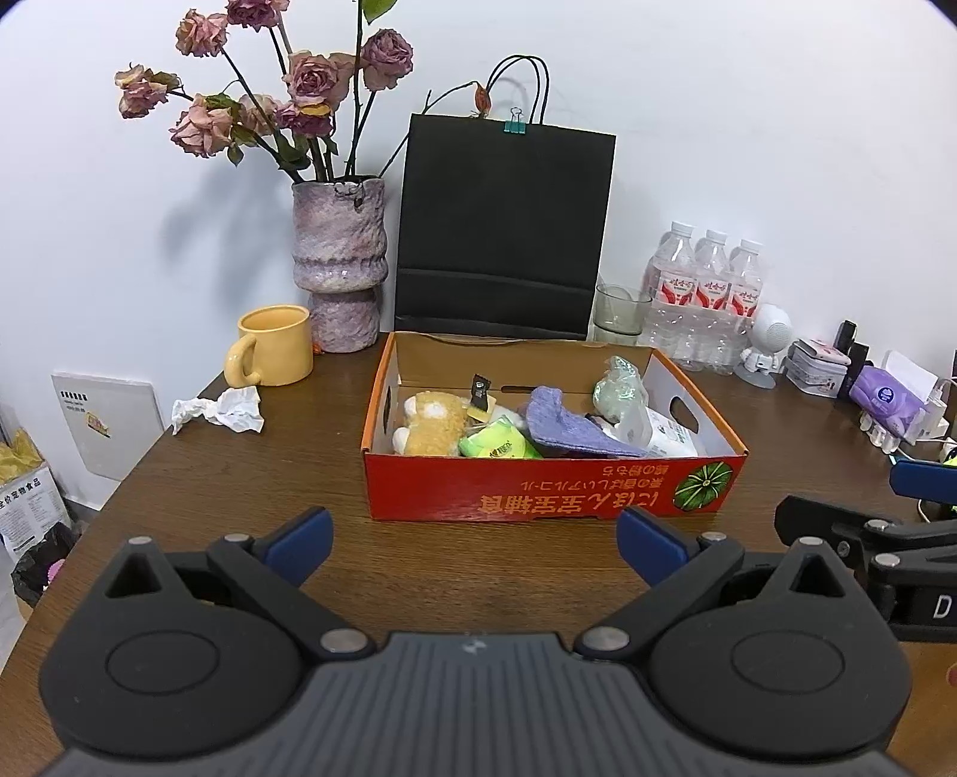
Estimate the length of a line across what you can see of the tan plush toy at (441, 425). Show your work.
Actual span ≈ 5.4 cm
Edges: (405, 422), (465, 427)
Span in pixels = sqrt((465 - 405)^2 + (427 - 422)^2) = 60 px
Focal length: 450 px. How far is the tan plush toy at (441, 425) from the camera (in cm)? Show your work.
Depth = focal length * actual span / span in pixels = 450 * 5.4 / 60 = 40.5 cm
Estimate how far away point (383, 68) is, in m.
0.37
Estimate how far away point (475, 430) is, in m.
0.39
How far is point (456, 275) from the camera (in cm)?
55.3
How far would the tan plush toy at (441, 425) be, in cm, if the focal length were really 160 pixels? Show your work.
Depth = focal length * actual span / span in pixels = 160 * 5.4 / 60 = 14.4 cm
